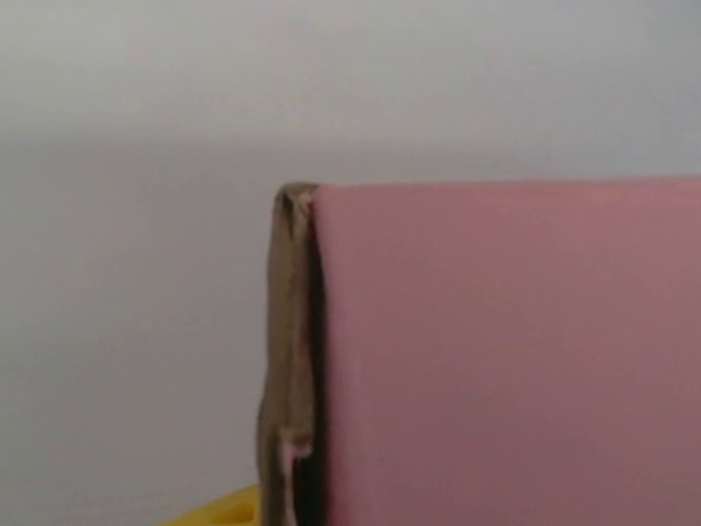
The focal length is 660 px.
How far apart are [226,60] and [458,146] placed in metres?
0.115

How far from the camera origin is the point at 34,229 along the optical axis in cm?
20.3

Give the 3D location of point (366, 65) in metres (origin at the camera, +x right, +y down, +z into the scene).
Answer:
(0.007, -0.093, 0.314)

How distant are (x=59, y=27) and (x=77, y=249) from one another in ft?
0.319

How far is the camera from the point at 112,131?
0.234 meters

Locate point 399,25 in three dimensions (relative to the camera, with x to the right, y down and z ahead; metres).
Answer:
(0.024, -0.121, 0.340)

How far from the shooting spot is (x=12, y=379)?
18.0cm

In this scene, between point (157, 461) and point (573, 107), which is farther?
point (573, 107)

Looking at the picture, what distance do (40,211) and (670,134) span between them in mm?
356

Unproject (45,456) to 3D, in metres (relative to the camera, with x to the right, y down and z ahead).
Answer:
(-0.086, 0.055, 0.175)

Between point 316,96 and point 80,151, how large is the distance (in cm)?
10.9

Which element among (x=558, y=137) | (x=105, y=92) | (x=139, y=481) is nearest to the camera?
(x=139, y=481)

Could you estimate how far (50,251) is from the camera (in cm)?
20.3

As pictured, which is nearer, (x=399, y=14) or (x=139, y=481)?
(x=139, y=481)

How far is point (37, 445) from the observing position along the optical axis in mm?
175

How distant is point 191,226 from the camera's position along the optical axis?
23.1cm

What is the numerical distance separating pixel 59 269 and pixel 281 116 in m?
0.117

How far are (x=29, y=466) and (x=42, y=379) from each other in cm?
2.5

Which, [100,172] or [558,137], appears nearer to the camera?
[100,172]

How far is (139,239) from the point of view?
0.219 metres

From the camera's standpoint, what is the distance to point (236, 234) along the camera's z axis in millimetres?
238

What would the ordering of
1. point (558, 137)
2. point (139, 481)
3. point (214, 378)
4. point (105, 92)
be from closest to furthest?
point (139, 481) → point (214, 378) → point (105, 92) → point (558, 137)

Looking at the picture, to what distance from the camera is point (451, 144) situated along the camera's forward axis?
1.036 ft
